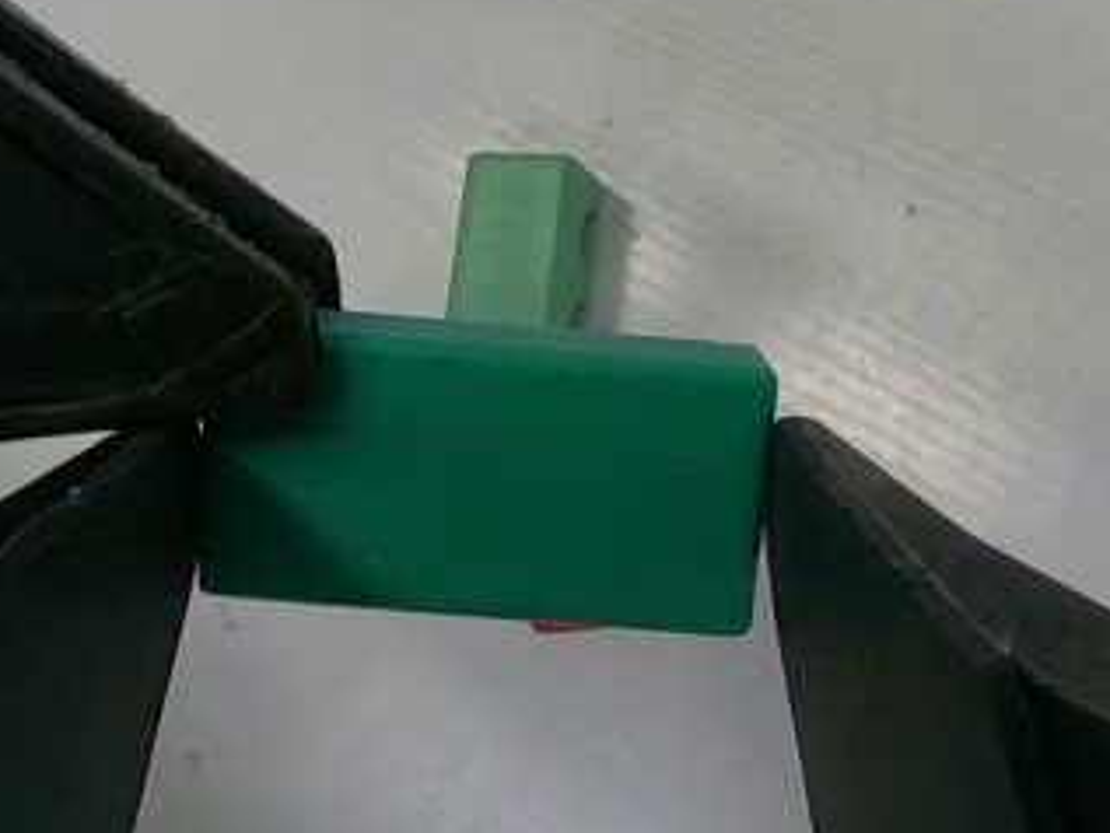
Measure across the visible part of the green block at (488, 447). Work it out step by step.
True span ~ 3.2 cm
Edge pixels: (476, 615), (498, 326)
Apparent span = sqrt((498 - 476)**2 + (615 - 326)**2) = 290 px
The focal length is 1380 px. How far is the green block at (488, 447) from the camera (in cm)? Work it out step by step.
Distance from the camera = focal length * true span / apparent span = 1380 * 3.2 / 290 = 15.2 cm
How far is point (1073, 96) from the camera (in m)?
0.344
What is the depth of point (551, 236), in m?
0.353
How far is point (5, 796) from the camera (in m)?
0.096
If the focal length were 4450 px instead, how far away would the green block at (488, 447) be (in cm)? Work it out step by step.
Distance from the camera = focal length * true span / apparent span = 4450 * 3.2 / 290 = 49.1 cm
